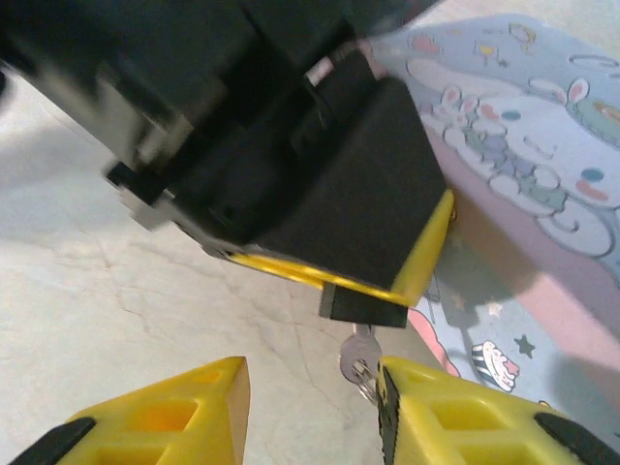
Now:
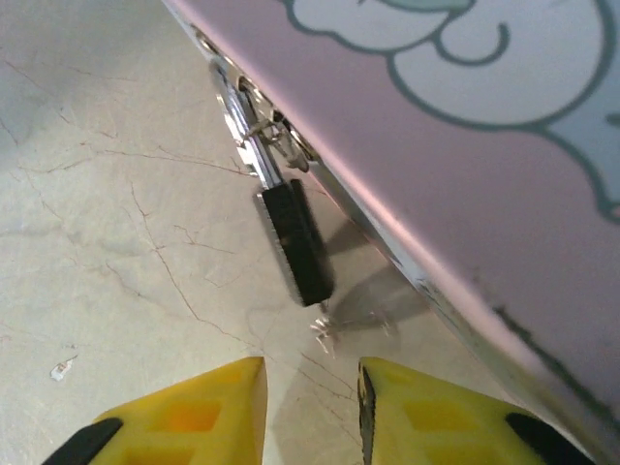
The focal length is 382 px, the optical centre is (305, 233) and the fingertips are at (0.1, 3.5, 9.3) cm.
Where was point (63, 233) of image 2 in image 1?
[225, 282]
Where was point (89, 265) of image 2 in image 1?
[240, 313]
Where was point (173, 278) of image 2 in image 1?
[302, 349]
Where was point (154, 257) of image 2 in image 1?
[291, 328]
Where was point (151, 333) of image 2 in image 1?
[273, 381]
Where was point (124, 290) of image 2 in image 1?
[262, 342]
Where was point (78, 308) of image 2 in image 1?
[222, 340]
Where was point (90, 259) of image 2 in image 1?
[242, 309]
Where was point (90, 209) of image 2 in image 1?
[250, 275]
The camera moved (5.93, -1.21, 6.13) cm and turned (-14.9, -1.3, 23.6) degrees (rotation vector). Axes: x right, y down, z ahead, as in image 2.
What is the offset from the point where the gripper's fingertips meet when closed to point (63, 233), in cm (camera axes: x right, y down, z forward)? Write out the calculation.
Same point in image 1: (225, 282)
Lens distortion: small
Without the rotation = (225, 282) rotated by (14.9, 1.3, -23.6) degrees = (240, 211)
Shift in x = 240 - 63 = 177 px
Pixels from centre = 240 - 305 = -65 px
Depth = (focal length * move right - pixels from centre * move ahead) / shift = (382 * 5.93 - (-65) * 6.13) / 177 = (2265.26 - (-398.45)) / 177 = 2663.71 / 177 = 15.0 cm
Right of the camera = (x - centre x) * depth / focal length = (63 - 305) * 15.0 / 382 = -9.5 cm
Down from the camera = (y - centre y) * depth / focal length = (233 - 233) * 15.0 / 382 = 0.0 cm
Offset = (right, down, depth) - fingertips = (-9.5, 0.0, 15.0) - (0.1, 3.5, 9.3) = (-9.6, -3.5, 5.7) cm
If I closed now, would that point be between the fingertips? no
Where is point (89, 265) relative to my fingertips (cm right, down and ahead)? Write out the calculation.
Same point in image 1: (240, 313)
Lens distortion: small
Without the rotation = (240, 313) rotated by (14.9, 1.3, -23.6) degrees = (267, 232)
Shift in x = 267 - 89 = 178 px
Pixels from centre = 267 - 305 = -38 px
Depth = (focal length * move right - pixels from centre * move ahead) / shift = (382 * 5.93 - (-38) * 6.13) / 178 = (2265.26 - (-232.94)) / 178 = 2498.2 / 178 = 14.0 cm
Right of the camera = (x - centre x) * depth / focal length = (89 - 305) * 14.0 / 382 = -7.9 cm
Down from the camera = (y - centre y) * depth / focal length = (265 - 233) * 14.0 / 382 = 1.2 cm
Offset = (right, down, depth) - fingertips = (-7.9, 1.2, 14.0) - (0.1, 3.5, 9.3) = (-8.0, -2.3, 4.7) cm
If I closed now, would that point be between the fingertips? no
